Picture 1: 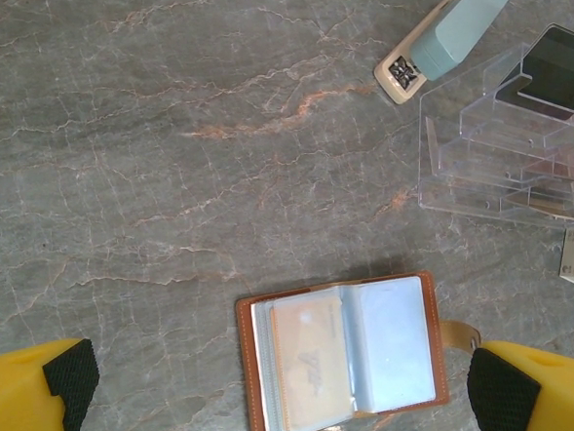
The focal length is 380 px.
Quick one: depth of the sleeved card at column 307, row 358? Around 0.271 meters.
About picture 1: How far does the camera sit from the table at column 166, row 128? Around 0.260 meters.
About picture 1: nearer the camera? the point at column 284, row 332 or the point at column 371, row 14 The point at column 284, row 332.
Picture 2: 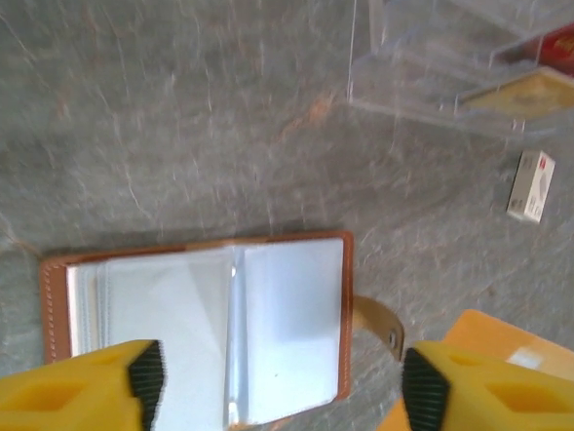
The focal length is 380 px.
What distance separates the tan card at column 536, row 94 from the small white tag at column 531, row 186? Around 0.095 meters.
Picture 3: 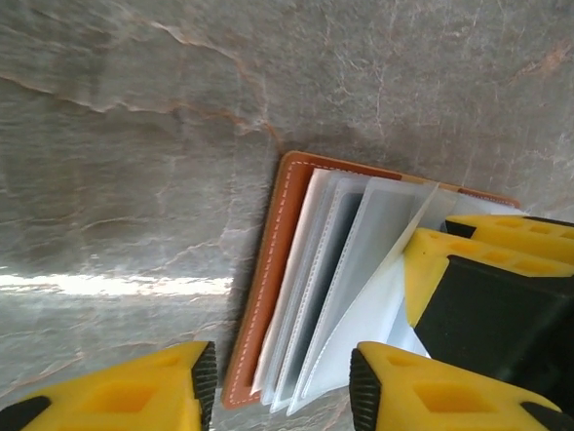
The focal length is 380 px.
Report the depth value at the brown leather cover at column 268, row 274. Around 0.136 meters.
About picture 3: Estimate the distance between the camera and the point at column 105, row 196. Around 0.105 meters.
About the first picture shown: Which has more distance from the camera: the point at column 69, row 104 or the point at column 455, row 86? The point at column 455, row 86.
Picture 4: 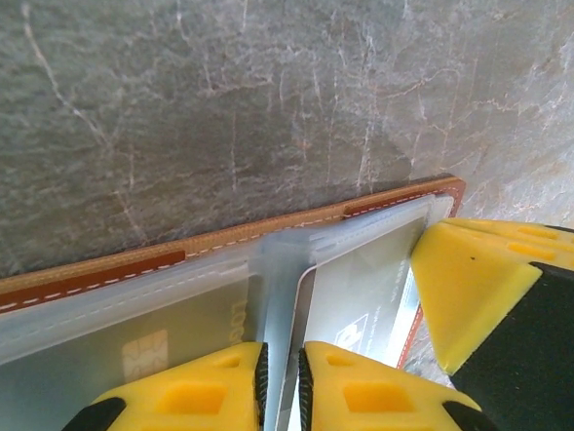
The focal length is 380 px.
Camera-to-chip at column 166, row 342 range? Around 0.073 meters.
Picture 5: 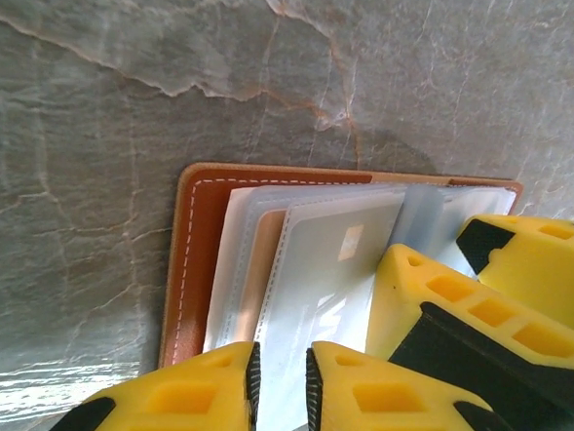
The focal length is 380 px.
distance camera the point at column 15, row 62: Around 0.060 meters.
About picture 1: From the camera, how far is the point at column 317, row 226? Around 0.299 meters.
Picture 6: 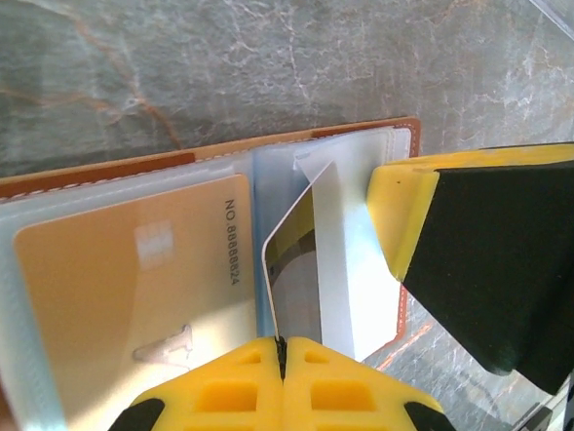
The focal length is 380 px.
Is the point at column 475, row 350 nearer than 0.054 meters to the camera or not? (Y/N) N.
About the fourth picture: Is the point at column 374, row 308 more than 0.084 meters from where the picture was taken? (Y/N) Y.
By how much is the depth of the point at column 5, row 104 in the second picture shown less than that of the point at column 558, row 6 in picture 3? 0.038 meters.
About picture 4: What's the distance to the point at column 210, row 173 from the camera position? Around 0.072 meters.
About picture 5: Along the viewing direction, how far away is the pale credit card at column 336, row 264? Around 0.117 meters.
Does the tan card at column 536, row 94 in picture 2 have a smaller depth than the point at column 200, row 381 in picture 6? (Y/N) N.
